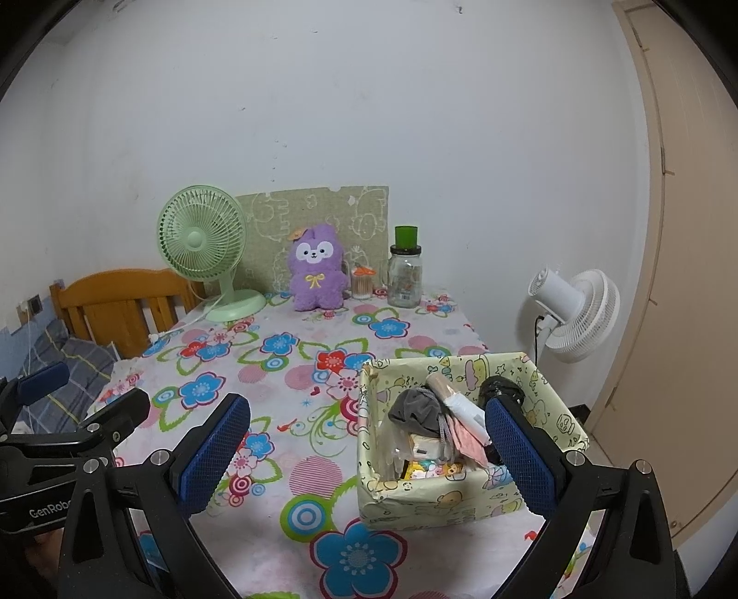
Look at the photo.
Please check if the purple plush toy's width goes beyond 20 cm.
no

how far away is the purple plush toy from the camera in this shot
65.0 cm

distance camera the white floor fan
61.2 cm

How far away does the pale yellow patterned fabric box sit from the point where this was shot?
16.7 cm

